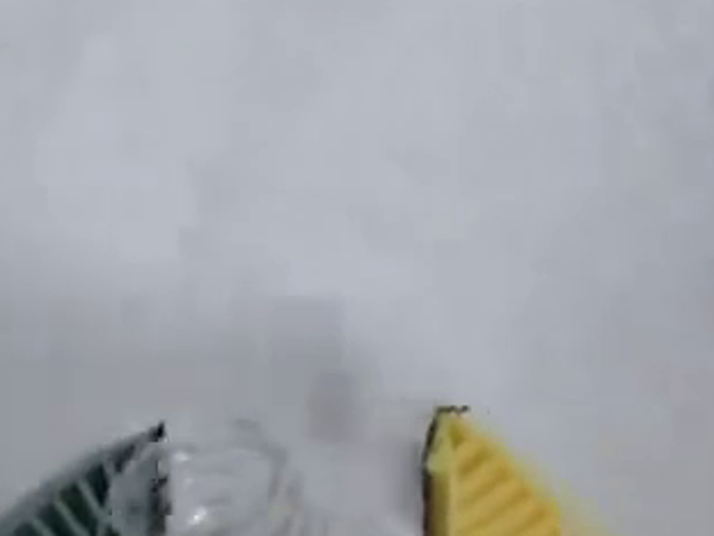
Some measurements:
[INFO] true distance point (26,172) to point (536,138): 0.063 m
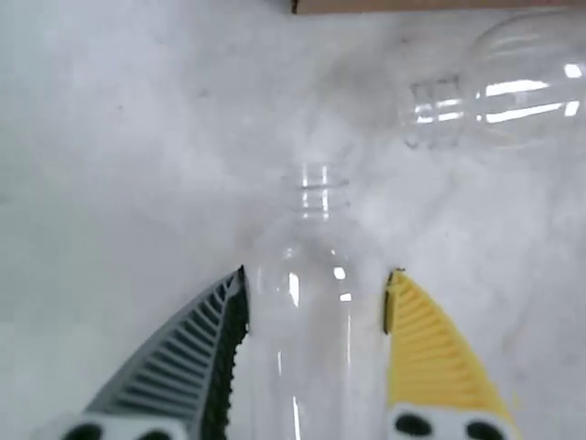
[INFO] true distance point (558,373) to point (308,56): 0.141 m
